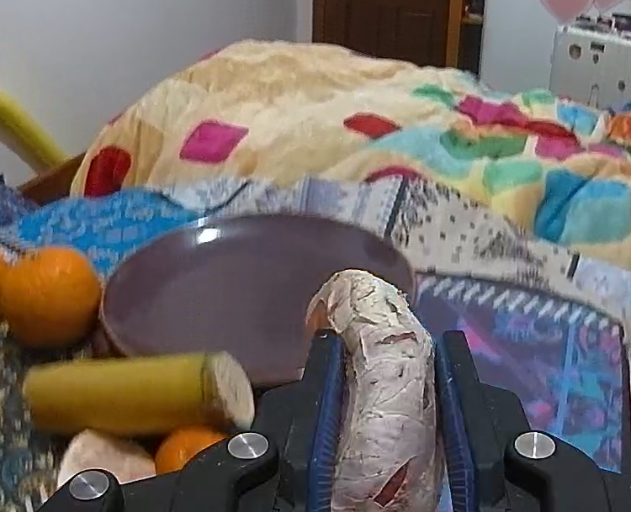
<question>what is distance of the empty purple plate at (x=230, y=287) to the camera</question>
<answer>13.4 in</answer>
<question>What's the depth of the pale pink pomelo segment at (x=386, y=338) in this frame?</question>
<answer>4.5 in</answer>
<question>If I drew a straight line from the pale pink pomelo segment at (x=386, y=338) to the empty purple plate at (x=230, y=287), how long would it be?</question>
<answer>9.4 in</answer>
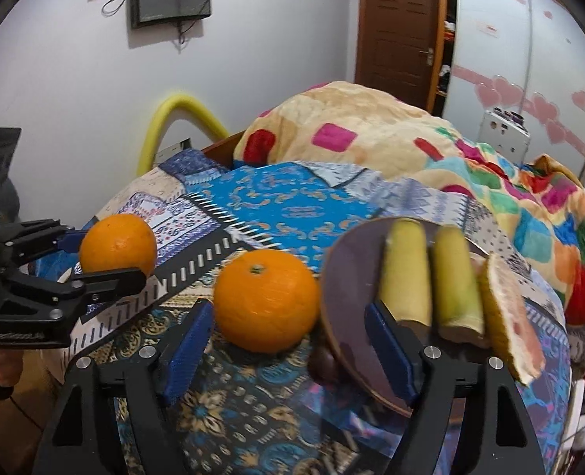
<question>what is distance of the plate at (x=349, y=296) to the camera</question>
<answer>6.6 in</answer>
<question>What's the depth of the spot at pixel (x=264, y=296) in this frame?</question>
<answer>4.9 in</answer>
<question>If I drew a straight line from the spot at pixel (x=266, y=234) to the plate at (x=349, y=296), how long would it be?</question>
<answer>4.0 in</answer>
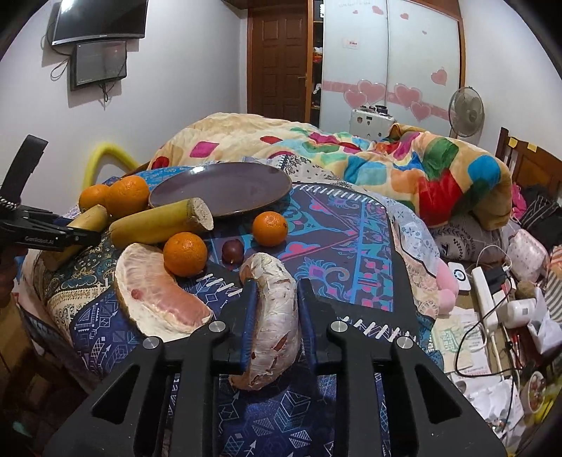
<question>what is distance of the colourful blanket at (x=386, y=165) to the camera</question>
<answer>21.9 in</answer>
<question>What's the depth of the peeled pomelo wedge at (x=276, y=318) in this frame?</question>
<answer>3.8 in</answer>
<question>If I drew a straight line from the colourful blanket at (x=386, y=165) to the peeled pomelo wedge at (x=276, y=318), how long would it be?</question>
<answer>24.1 in</answer>
